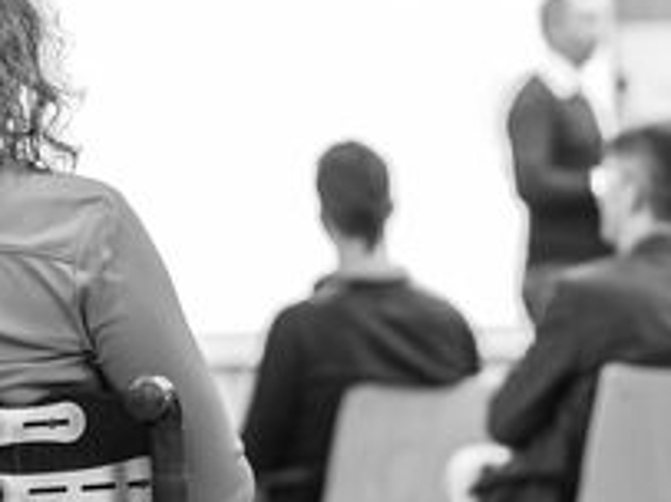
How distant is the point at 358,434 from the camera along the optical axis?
5.62 m

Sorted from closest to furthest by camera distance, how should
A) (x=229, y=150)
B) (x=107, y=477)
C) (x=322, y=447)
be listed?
(x=107, y=477) < (x=322, y=447) < (x=229, y=150)

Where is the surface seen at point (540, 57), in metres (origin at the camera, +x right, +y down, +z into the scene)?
(0.72, -0.68, 10.70)

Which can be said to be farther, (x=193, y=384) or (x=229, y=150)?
(x=229, y=150)

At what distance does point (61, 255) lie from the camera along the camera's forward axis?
285 cm

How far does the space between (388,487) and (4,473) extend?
2983 mm

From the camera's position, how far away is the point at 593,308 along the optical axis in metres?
5.63

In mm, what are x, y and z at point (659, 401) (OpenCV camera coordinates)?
(581, 270, 5469)

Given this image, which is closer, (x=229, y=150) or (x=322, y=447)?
(x=322, y=447)

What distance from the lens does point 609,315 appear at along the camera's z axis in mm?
5632

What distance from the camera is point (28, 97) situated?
296cm

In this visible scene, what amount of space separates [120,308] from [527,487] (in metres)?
2.80

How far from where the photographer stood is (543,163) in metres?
7.73

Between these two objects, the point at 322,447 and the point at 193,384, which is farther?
the point at 322,447

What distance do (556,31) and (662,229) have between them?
1.78 m

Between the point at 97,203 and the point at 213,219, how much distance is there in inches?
285

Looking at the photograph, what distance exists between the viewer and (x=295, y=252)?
33.6 feet

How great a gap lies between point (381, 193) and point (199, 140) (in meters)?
4.23

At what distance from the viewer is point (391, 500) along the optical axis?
574 centimetres

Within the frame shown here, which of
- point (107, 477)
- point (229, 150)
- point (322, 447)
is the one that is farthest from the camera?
point (229, 150)

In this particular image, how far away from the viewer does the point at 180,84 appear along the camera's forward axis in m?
10.2

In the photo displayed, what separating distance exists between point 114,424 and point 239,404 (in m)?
7.35

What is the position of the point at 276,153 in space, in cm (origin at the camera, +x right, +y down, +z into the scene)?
(-20, -33, 1027)
